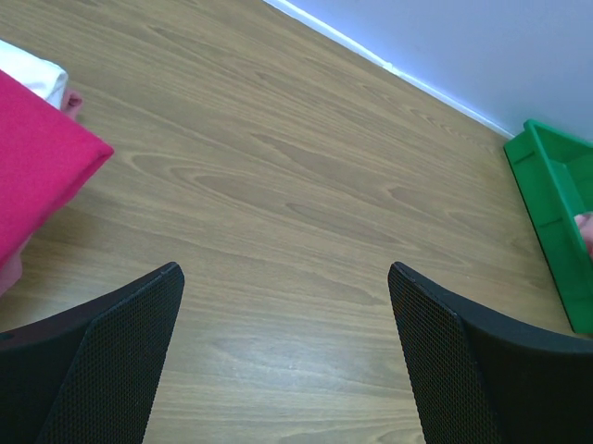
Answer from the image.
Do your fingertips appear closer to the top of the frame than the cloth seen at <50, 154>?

no

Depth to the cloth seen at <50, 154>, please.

0.202 m

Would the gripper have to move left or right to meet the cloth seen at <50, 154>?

left

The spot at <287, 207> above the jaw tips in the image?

yes

